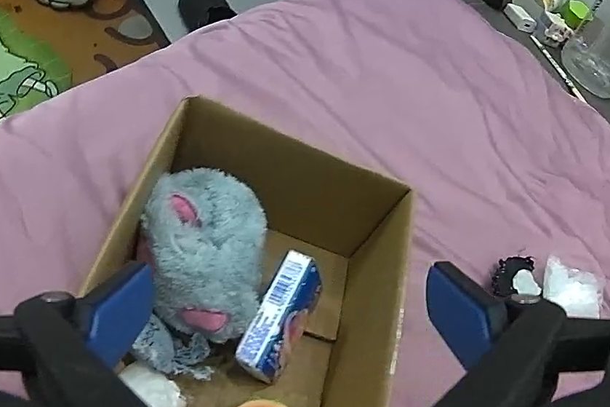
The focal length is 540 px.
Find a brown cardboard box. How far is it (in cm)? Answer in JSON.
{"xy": [339, 212], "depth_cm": 34.9}
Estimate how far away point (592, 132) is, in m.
0.586
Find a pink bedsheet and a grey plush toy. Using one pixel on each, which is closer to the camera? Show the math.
Pink bedsheet: at (376, 68), depth ≈ 52.4 cm
Grey plush toy: at (202, 245), depth ≈ 27.9 cm
Comparison: 27.9 < 52.4
Closer: grey plush toy
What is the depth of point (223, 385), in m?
0.291
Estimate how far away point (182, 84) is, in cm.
42.9
